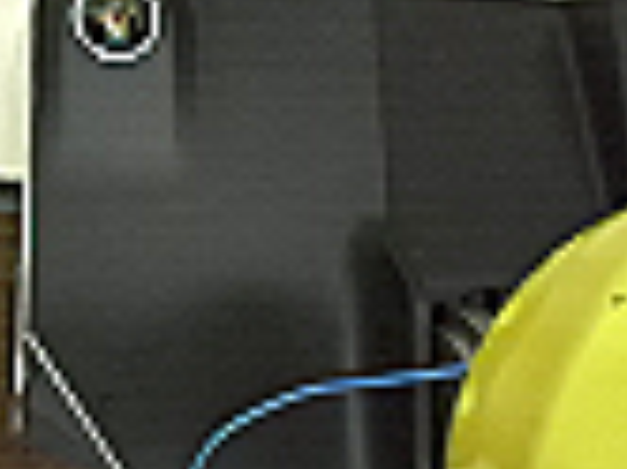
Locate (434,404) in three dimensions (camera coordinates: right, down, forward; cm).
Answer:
(7.2, 10.2, 41.6)

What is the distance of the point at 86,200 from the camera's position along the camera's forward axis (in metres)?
0.41

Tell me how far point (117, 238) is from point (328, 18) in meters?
0.21

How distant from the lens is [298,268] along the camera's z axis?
1.430 feet

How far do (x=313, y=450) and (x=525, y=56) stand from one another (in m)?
0.35

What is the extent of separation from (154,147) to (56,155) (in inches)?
2.36

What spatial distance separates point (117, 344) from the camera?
40.5 centimetres

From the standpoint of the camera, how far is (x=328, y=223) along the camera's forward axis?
0.45 metres

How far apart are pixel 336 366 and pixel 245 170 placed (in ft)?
0.45

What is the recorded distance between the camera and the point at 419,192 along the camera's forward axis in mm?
497

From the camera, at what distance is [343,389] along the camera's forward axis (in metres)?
0.42

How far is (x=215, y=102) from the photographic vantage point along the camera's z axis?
0.45 meters

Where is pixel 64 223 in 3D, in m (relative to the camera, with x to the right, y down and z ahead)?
(-0.152, -0.007, 0.410)

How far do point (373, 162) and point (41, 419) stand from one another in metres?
0.26

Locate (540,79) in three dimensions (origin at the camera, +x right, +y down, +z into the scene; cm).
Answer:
(17.8, -12.3, 55.2)

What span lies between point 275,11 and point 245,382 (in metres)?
0.25

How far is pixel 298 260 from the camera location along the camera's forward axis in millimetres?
437

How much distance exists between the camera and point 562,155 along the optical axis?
1.772 ft
